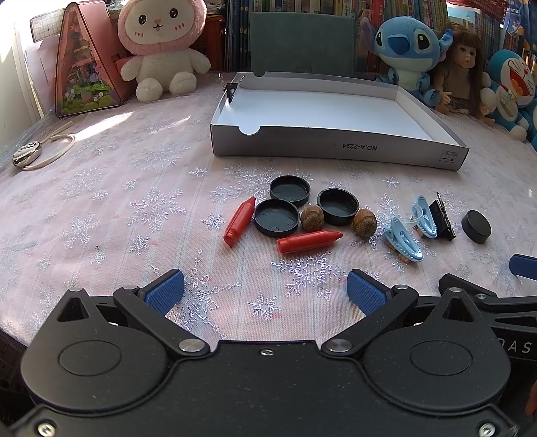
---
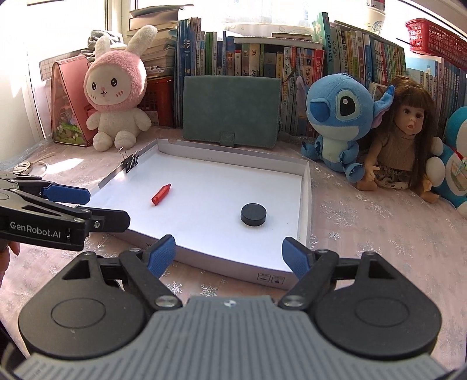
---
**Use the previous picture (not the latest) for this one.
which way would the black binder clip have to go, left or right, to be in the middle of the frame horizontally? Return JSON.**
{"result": "left"}

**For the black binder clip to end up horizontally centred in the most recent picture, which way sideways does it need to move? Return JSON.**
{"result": "right"}

